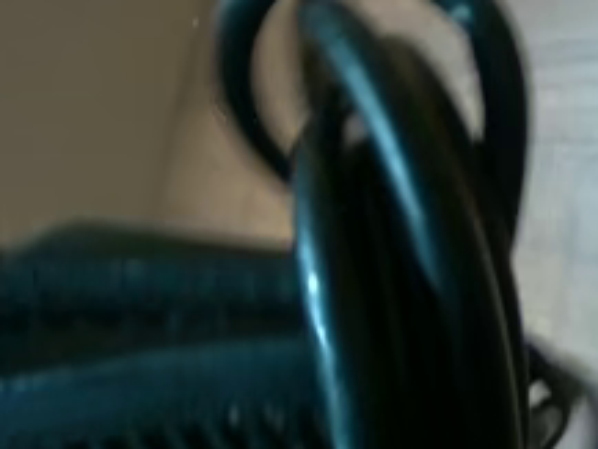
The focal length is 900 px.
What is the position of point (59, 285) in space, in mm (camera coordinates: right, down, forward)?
(-37, 9, 151)

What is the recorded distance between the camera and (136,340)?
0.403 feet

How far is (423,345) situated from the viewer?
8.0cm

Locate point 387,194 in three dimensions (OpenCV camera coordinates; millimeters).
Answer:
(8, -3, 81)

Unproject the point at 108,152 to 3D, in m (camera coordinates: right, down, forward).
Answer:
(-0.192, -0.076, 0.985)

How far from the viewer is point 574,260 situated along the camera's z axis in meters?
0.42

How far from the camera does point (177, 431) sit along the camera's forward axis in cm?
11.6

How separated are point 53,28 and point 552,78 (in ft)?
2.05

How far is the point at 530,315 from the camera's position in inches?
17.33

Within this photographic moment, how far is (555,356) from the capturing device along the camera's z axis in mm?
418

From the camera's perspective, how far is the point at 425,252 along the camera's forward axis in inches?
3.10

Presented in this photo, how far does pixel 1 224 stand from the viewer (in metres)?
0.96

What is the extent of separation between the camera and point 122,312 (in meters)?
0.14
